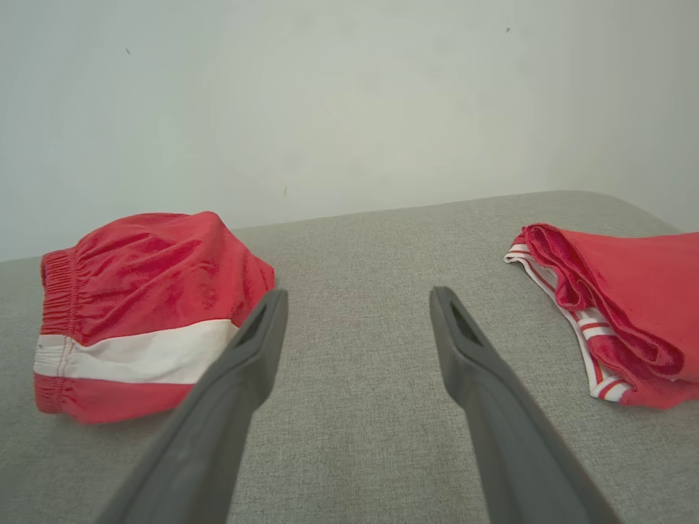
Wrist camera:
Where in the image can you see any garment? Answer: column 137, row 305
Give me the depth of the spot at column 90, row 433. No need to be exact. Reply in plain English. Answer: Judging by eye, the spot at column 90, row 433 is 9 inches from the camera.
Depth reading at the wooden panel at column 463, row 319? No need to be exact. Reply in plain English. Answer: I don't see a wooden panel.
